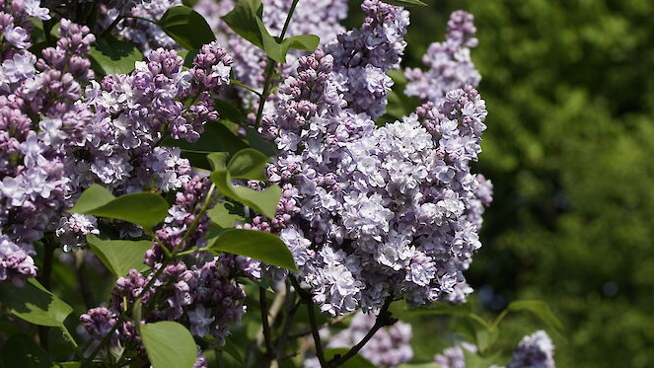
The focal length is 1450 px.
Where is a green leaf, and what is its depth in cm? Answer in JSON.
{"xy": [122, 206], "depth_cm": 82.6}
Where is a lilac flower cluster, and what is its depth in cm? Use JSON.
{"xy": [375, 183], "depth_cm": 93.7}
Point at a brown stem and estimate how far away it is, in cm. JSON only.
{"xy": [312, 322], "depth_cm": 100.5}
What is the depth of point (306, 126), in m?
0.967
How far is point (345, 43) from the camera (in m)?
1.036
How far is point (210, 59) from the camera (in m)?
0.918
